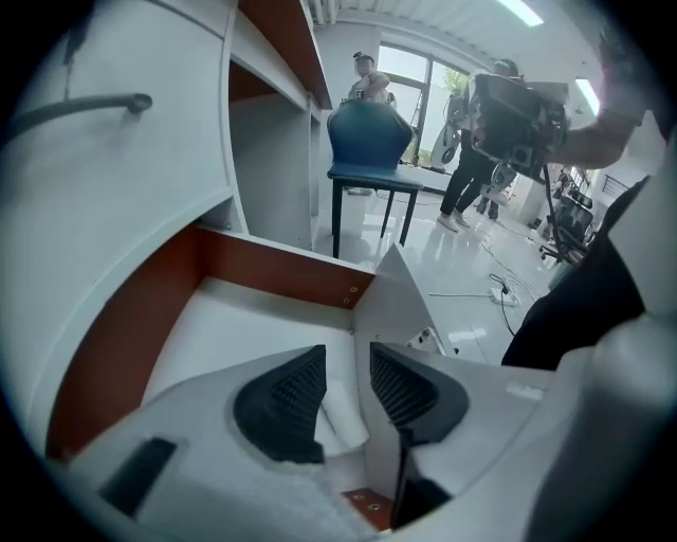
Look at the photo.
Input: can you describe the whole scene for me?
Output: it's a fisheye view from a gripper with two black ridged fingers, held over an open drawer with reddish-brown inner sides. behind it is a bright room with a shiny pale floor, some seating, and cables on the ground. a few people are around, and there are big windows at the back.
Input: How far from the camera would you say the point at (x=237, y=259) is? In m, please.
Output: about 0.23 metres
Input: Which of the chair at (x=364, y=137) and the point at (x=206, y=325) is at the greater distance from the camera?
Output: the chair at (x=364, y=137)
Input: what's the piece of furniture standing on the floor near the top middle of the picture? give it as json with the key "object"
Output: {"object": "blue chair"}
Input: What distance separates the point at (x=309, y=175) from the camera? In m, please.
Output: about 0.62 metres
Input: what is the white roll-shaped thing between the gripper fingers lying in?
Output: the open drawer
